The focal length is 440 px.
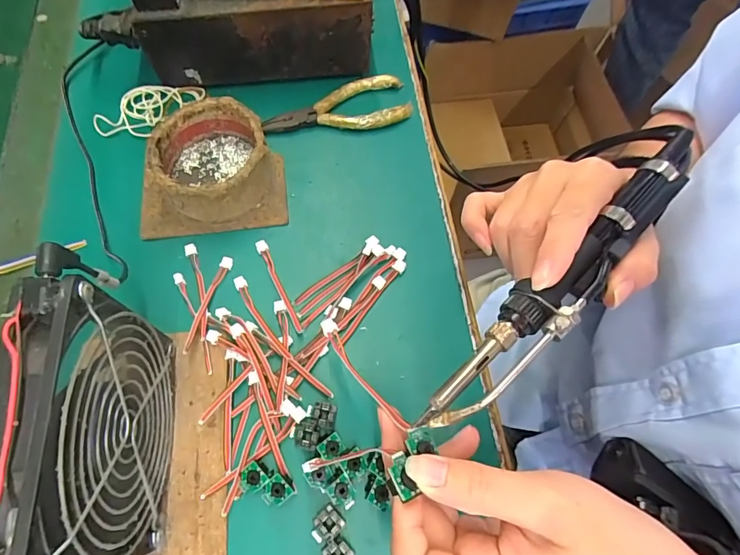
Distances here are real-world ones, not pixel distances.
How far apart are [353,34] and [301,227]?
15.8 cm

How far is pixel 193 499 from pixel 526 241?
23.6 centimetres

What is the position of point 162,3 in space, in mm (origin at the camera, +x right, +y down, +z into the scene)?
(-151, -198, 301)

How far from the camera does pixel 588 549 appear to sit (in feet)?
0.567

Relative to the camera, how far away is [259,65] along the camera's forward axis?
0.352 meters

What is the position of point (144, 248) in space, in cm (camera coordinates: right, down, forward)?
(-16.6, -2.1, 30.6)

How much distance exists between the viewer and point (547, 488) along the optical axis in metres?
0.181

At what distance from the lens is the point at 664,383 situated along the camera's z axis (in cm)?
25.8

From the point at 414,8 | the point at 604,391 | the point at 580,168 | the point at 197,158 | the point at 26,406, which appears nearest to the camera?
the point at 26,406

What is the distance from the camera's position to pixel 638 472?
0.253 meters

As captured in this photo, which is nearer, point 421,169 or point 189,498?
point 189,498

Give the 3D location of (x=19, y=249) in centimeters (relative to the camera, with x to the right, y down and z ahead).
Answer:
(-26.2, -2.1, 30.0)

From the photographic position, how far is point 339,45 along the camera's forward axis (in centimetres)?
34.8

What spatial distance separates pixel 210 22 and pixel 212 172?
0.108 m

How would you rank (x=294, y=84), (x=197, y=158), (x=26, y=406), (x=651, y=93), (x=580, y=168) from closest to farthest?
(x=26, y=406)
(x=580, y=168)
(x=197, y=158)
(x=294, y=84)
(x=651, y=93)

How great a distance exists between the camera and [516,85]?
1.048 metres

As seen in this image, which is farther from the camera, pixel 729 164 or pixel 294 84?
pixel 294 84

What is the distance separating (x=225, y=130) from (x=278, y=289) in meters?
0.144

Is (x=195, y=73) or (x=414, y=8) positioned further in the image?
(x=414, y=8)

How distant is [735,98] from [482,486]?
11.56 inches

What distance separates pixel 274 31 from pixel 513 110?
3.010 feet

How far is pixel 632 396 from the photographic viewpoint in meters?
0.279

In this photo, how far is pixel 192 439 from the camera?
0.848ft
